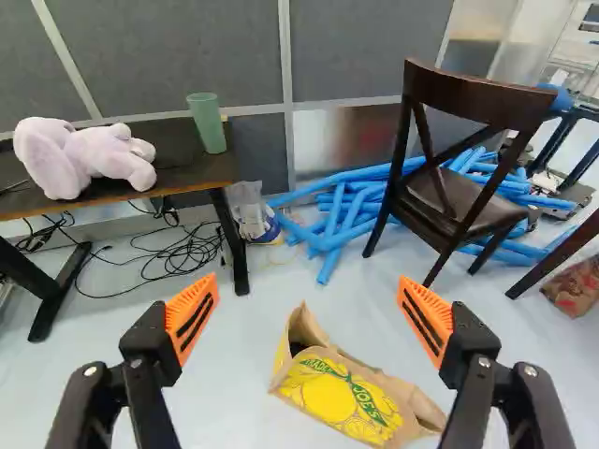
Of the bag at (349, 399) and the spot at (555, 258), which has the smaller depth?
The bag at (349, 399).
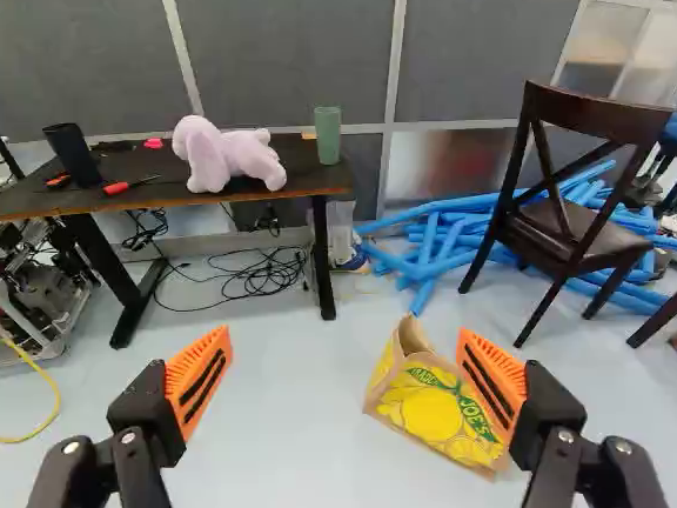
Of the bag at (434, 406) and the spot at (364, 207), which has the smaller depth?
The bag at (434, 406).
